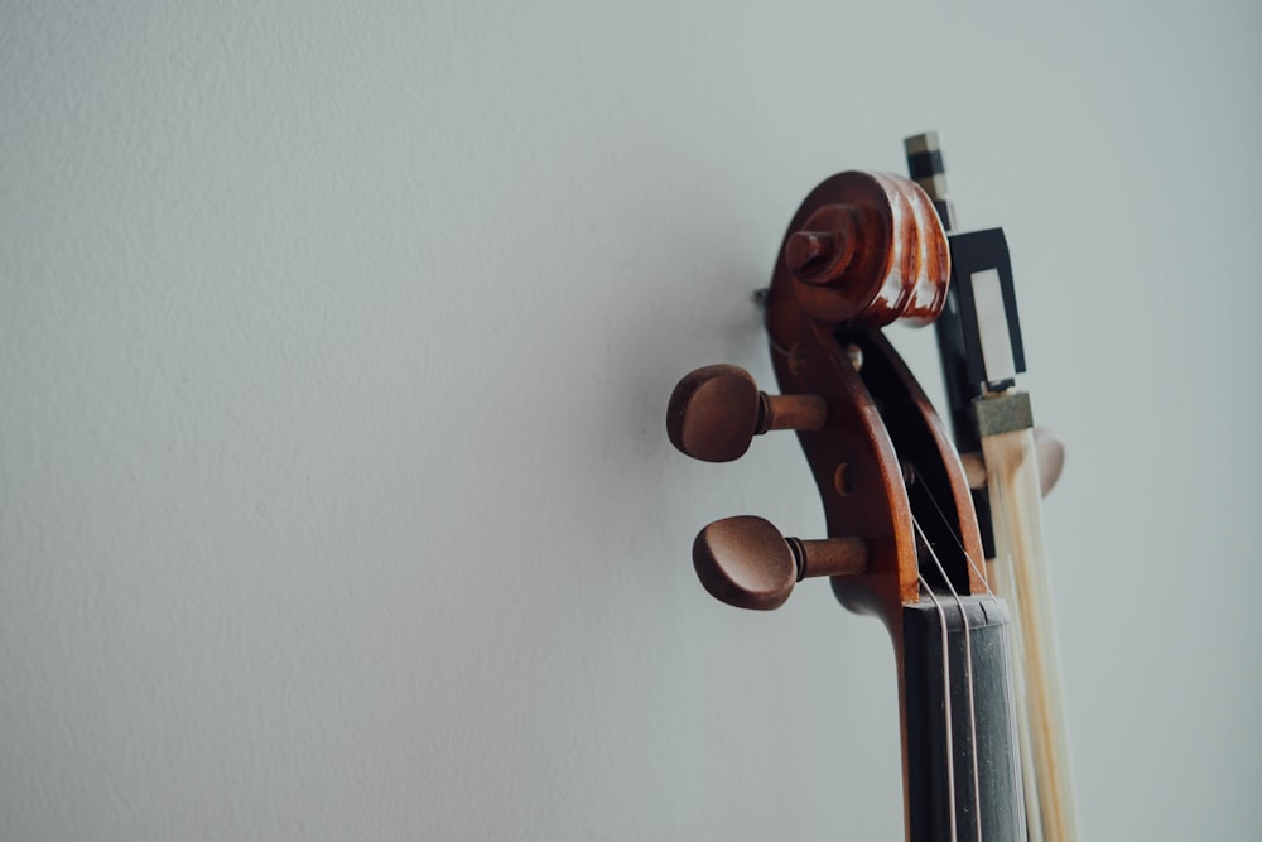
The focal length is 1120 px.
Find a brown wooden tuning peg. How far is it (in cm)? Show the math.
Pixel: (766, 561)
Opposite edges: (693, 562), (867, 558)
Apparent size = sqrt((867 - 693)^2 + (562 - 558)^2) = 174 px
Real size: about 4.1 cm
Distance from the camera = focal length * real size / apparent size = 1120 * 4.1 / 174 = 26.4 cm
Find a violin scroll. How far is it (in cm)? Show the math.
Pixel: (870, 253)
Opposite edges: (790, 232), (949, 272)
Apparent size = sqrt((949 - 790)^2 + (272 - 232)^2) = 164 px
Real size: about 4.1 cm
Distance from the camera = focal length * real size / apparent size = 1120 * 4.1 / 164 = 28.0 cm
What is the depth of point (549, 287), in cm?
30.4
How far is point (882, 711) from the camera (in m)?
0.344
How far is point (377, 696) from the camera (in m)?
0.279
